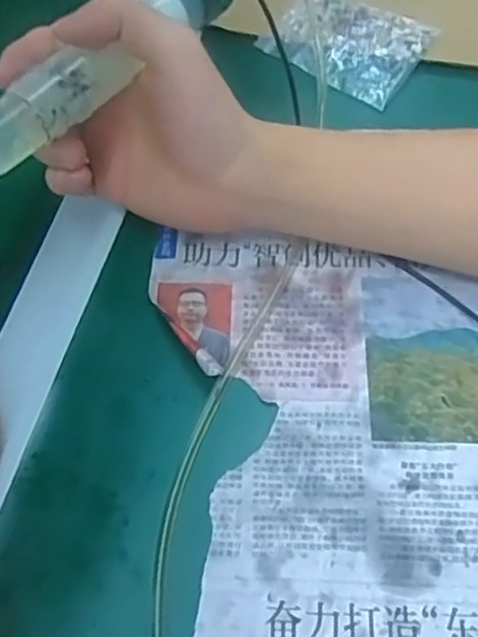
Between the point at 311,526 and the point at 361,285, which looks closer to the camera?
the point at 311,526

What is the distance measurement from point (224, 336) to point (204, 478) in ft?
0.251

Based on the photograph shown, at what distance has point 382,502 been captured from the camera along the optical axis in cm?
31.8

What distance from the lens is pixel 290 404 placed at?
34.4cm

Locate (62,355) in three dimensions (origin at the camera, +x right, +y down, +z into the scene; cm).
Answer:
(-9.0, 1.9, 35.6)

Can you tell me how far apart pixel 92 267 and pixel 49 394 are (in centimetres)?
7.6

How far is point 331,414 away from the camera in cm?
34.1

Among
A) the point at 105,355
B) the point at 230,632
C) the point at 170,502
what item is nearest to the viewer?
the point at 230,632

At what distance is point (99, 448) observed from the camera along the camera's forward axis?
0.332 m

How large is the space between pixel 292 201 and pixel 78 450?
0.161m

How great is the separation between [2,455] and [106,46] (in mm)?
192

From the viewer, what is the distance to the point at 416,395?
34.6 centimetres

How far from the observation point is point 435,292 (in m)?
0.375

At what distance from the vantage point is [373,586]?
0.298 metres

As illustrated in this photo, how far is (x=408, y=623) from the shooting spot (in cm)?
29.1

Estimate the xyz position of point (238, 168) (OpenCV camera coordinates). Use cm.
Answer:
(-0.1, -7.2, 34.4)

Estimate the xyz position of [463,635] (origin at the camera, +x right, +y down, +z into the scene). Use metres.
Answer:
(0.094, 0.132, 0.289)

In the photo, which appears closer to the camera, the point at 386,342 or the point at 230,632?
the point at 230,632

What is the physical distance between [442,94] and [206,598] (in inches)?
12.98

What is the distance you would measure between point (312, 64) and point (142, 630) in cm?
34.9

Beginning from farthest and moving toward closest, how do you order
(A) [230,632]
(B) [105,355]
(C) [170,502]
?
(B) [105,355] > (C) [170,502] > (A) [230,632]

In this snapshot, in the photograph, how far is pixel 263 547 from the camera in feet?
1.008

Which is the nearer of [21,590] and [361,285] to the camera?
[21,590]
